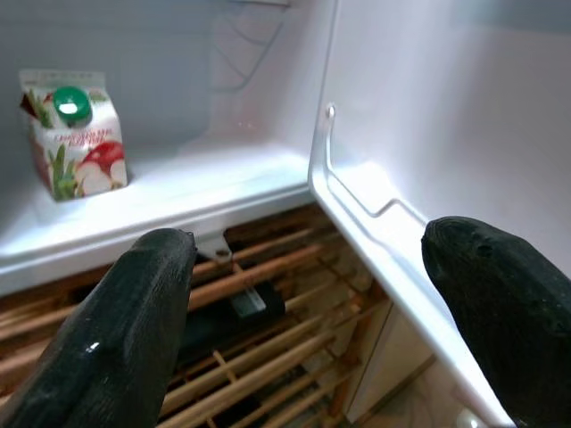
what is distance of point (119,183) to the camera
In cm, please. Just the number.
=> 37.2
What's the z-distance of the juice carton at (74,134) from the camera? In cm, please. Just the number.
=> 32.0
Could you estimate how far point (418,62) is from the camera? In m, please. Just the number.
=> 0.253
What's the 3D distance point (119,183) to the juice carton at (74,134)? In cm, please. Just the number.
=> 6.7
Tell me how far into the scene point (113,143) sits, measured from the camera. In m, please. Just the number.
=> 0.348
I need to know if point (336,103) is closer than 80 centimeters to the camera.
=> yes
